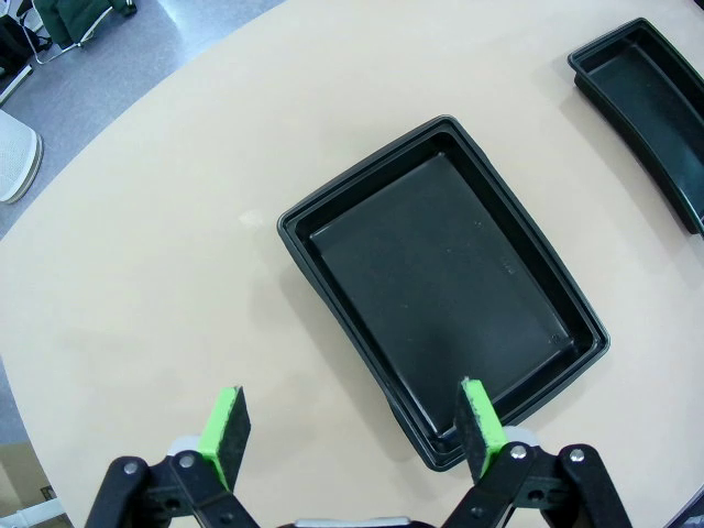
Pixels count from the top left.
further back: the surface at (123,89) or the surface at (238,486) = surface at (123,89)
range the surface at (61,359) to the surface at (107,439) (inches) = 3.3
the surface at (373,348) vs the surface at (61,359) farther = surface at (61,359)
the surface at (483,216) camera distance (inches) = 10.2
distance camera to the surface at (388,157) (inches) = 9.8
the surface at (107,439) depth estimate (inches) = 10.4
